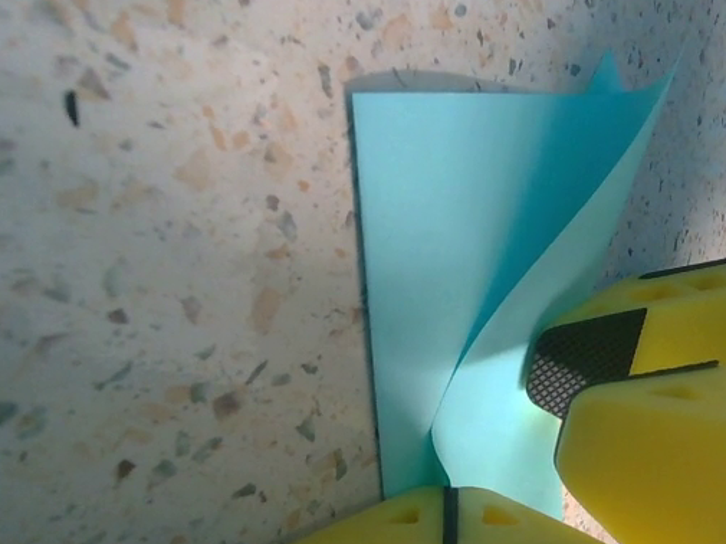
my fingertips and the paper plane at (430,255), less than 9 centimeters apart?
Yes.
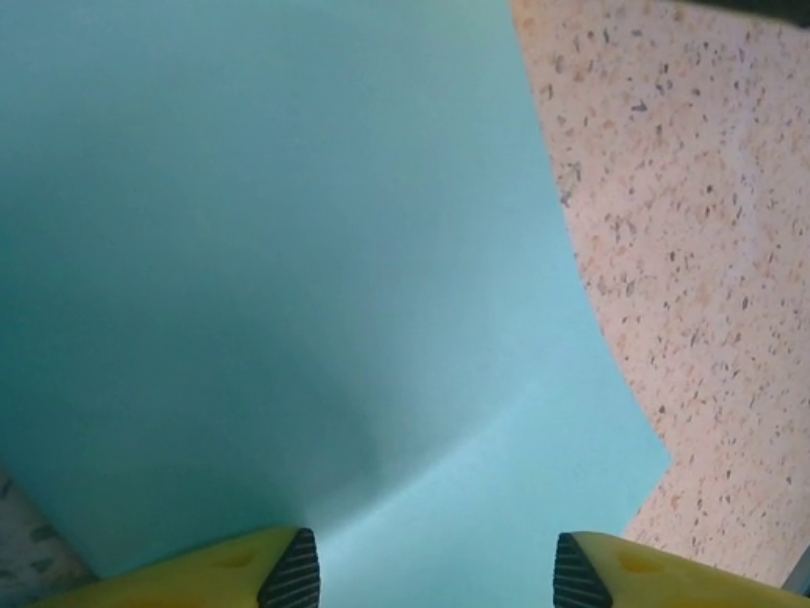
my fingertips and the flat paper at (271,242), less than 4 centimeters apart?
No.
